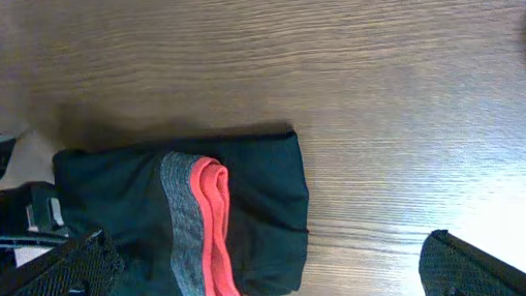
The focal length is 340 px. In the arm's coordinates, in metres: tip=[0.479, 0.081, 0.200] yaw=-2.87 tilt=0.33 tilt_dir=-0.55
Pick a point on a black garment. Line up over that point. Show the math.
Black garment: pixel (114, 199)
Where the gripper would land: (320, 122)
Offset right in the picture ≈ -0.190 m
Offset up in the picture ≈ -0.078 m
Picture right, in the arm's axes = (cos(yaw), sin(yaw)) = (cos(-2.87), sin(-2.87)) = (-0.963, -0.268)
Picture up, in the arm's axes = (-sin(yaw), cos(yaw)) = (0.268, -0.963)
Move = offset right × picture right + offset up × picture up = -0.190 × (-0.963, -0.268) + (-0.078) × (0.268, -0.963) = (0.162, 0.126) m
New position = tip + move = (0.479, 0.081) + (0.162, 0.126) = (0.641, 0.207) m
Length of the move = √(0.162² + 0.126²) = 0.205 m
Lined up before moving (within 0.02 m)? 0.205 ≥ 0.02, so no
